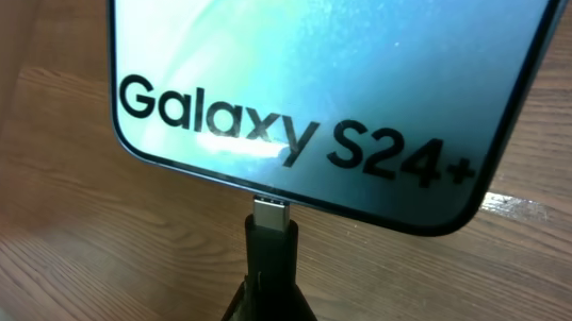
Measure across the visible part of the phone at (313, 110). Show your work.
Real size ≈ 7.6 cm
Opposite edges: (112, 110), (519, 110)
Size in pixels = 519 − 112 = 407 px
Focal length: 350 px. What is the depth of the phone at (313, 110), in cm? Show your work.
Distance from the camera = focal length × real size ÷ size in pixels = 350 × 7.6 ÷ 407 = 6.5 cm
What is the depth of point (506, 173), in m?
0.32
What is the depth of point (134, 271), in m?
0.49
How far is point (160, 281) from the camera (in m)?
0.47
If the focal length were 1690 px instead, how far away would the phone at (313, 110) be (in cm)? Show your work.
Distance from the camera = focal length × real size ÷ size in pixels = 1690 × 7.6 ÷ 407 = 31.6 cm
